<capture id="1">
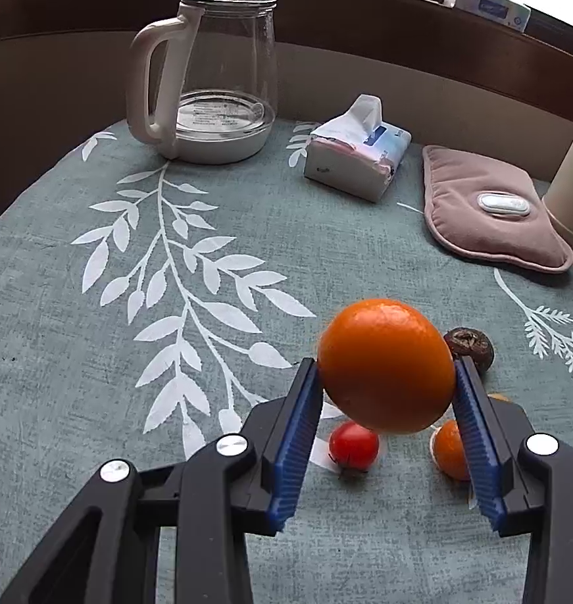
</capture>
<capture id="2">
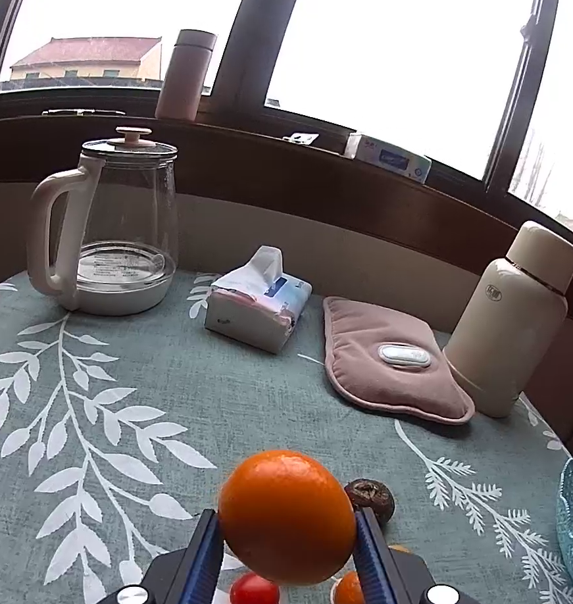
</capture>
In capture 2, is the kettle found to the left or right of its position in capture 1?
Left.
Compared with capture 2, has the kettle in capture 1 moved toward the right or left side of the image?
Right.
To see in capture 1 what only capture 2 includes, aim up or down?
Up.
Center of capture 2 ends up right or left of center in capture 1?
Right.
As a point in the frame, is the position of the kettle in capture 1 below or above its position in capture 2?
Above.
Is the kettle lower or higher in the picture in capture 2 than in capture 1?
Lower.
